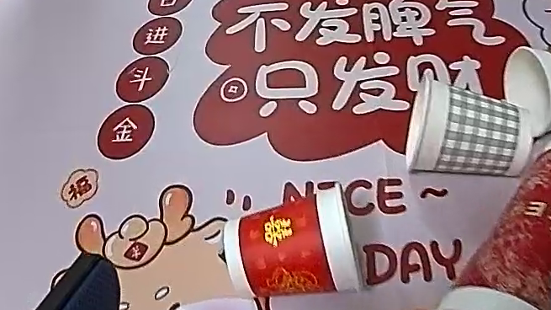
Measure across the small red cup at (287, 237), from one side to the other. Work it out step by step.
Actual size ≈ 5.8 cm
Edges: (280, 205), (302, 294)
Size in pixels = √((302 - 280)² + (294 - 205)²) = 92 px
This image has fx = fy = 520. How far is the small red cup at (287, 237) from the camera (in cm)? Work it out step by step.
Distance from the camera = focal length · actual size / size in pixels = 520 · 5.8 / 92 = 32.8 cm
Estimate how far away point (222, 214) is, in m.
0.387
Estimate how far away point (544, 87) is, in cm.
39.1
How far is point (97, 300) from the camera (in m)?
0.099
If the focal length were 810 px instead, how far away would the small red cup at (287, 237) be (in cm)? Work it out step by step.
Distance from the camera = focal length · actual size / size in pixels = 810 · 5.8 / 92 = 51.1 cm
